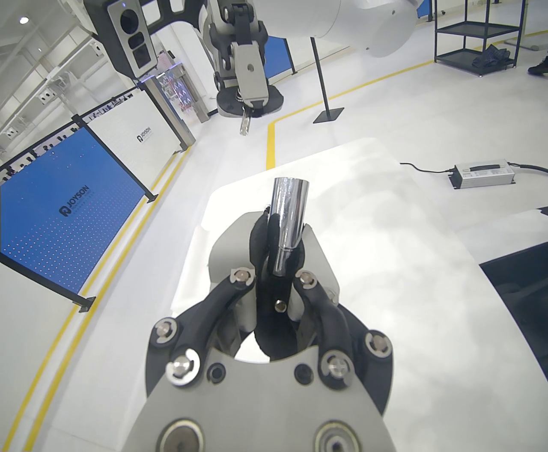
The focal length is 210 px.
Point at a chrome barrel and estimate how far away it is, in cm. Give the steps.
Location: (289, 223)
Opposite edges: (278, 276), (292, 178)
Size in pixels = √((292 − 278)² + (276 − 178)²) = 99 px
Actual size ≈ 5.2 cm
Distance = focal length × actual size ÷ size in pixels = 210 × 5.2 ÷ 99 = 11.0 cm
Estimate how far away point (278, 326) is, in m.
0.110
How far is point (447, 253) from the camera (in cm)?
32.7
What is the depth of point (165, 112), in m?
3.394
